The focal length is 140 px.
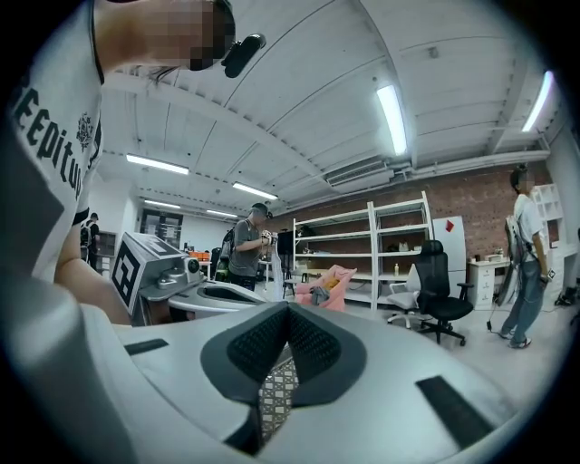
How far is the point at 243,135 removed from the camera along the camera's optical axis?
1704 mm

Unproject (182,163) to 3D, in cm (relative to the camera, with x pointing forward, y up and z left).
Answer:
(205.4, 130.9, 214.9)

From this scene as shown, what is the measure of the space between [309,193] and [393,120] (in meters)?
2.69

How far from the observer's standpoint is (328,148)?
205.2cm

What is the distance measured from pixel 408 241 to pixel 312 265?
6.850ft

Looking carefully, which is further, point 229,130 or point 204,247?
point 204,247

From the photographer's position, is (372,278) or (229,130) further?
(372,278)

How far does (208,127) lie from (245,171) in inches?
47.96

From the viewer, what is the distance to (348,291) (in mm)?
2625

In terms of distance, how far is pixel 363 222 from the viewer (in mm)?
2829

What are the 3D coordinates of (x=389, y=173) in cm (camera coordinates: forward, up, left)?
(212.2, 107.2, -180.0)

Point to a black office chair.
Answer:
(439, 291)

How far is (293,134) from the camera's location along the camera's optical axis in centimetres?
178.2

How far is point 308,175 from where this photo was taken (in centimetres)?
284.8

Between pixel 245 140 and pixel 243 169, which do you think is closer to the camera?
pixel 245 140

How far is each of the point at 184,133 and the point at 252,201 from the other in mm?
2802

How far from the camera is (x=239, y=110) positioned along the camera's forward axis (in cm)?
130.1

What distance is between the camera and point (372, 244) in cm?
216.3
